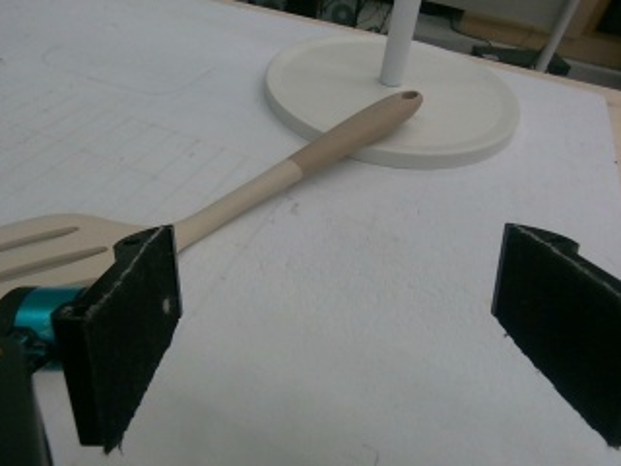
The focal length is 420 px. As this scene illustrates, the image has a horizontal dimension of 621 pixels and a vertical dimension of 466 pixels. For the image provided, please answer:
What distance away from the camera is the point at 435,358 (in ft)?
0.613

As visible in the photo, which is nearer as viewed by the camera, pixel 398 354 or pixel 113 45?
pixel 398 354

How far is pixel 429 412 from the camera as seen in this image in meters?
0.169

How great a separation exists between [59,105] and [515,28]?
2399mm

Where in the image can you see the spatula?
[229,208]

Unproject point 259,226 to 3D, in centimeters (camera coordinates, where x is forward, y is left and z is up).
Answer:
(23.5, 2.9, 0.4)

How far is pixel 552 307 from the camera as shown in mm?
84

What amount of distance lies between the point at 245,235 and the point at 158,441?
10.9cm

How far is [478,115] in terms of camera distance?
1.078 ft

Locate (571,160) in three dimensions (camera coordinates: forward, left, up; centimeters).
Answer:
(31.5, -19.0, 5.3)

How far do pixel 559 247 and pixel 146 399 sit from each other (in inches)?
5.88

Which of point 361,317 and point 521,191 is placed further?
point 521,191

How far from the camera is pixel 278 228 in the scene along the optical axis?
23.5 cm

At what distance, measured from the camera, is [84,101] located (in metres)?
0.311

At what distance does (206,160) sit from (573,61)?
99.68 inches

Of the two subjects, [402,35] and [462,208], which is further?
[402,35]

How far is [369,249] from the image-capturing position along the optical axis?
230 millimetres

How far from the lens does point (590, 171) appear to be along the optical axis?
1.003 feet
